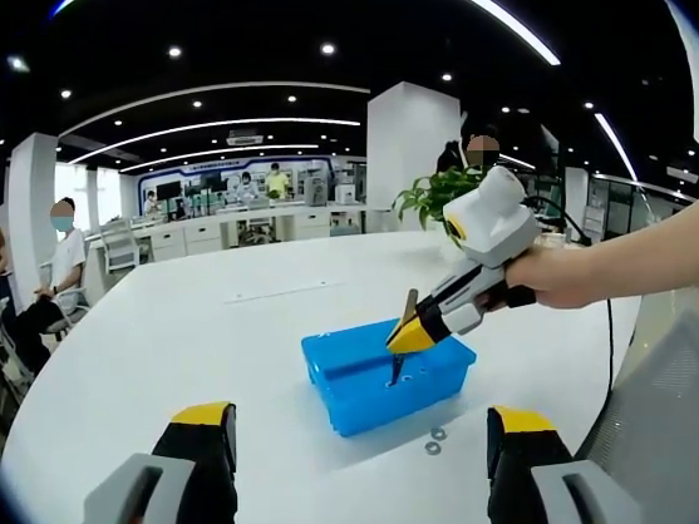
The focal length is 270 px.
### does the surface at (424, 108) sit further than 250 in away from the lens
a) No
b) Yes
a

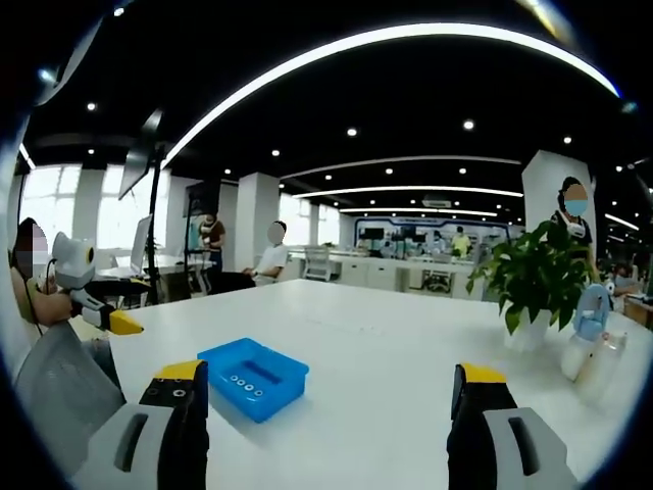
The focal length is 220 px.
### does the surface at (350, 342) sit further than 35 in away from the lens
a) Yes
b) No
b

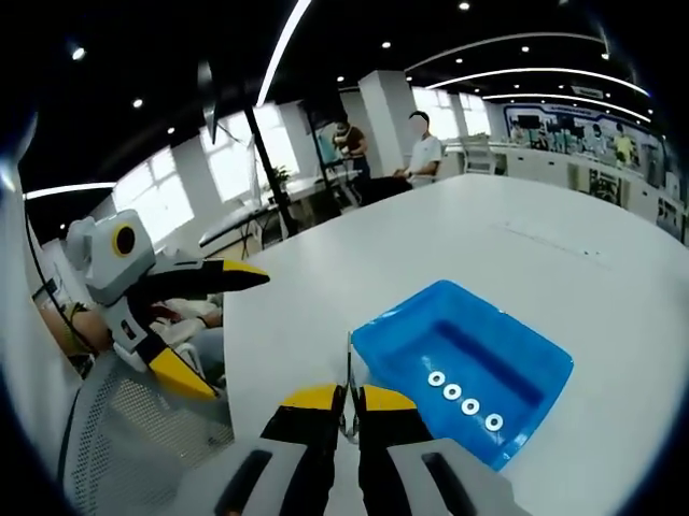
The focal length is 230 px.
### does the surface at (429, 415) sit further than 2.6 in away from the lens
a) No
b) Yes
b

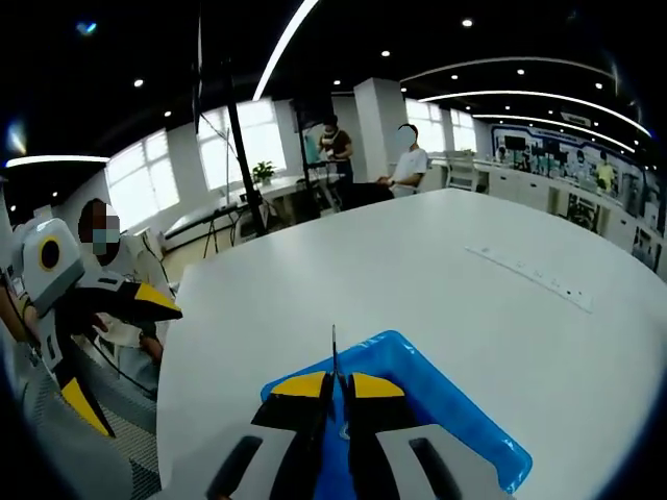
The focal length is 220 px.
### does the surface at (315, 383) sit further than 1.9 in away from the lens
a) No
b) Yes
b

